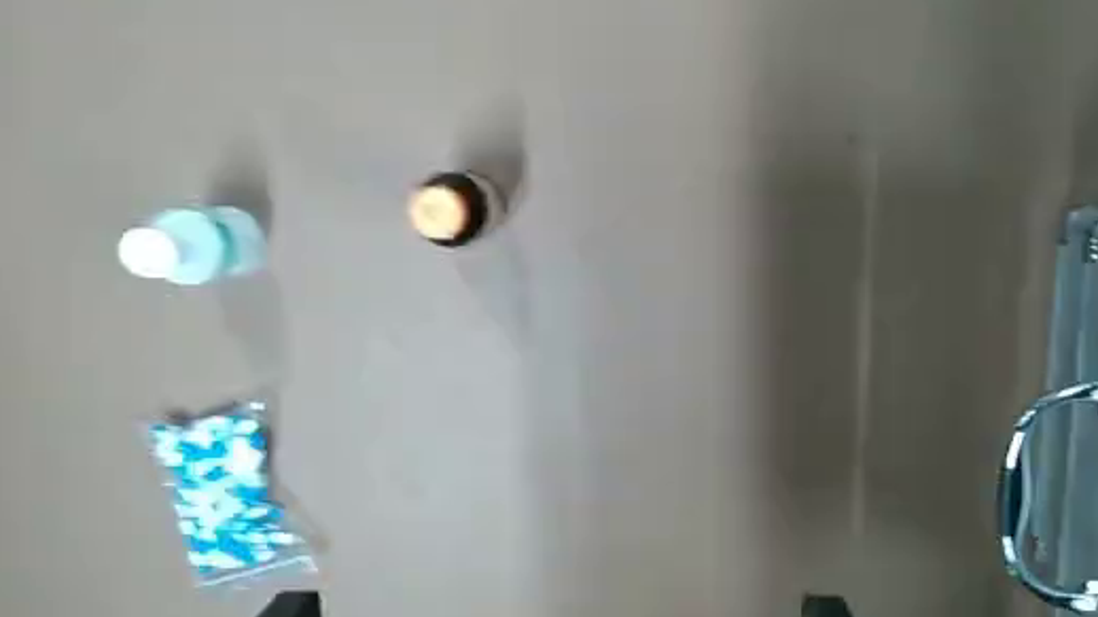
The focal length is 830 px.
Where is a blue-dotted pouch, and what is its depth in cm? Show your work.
Position in the image: (236, 526)
Endpoints: (205, 414), (254, 574)
Apparent span = sqrt((254 - 205)**2 + (574 - 414)**2) = 167 px
Actual span ~ 12.6 cm
Distance = focal length * actual span / apparent span = 830 * 12.6 / 167 = 62.6 cm
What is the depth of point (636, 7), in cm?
52.4
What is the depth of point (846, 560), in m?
0.594
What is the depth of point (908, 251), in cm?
54.9
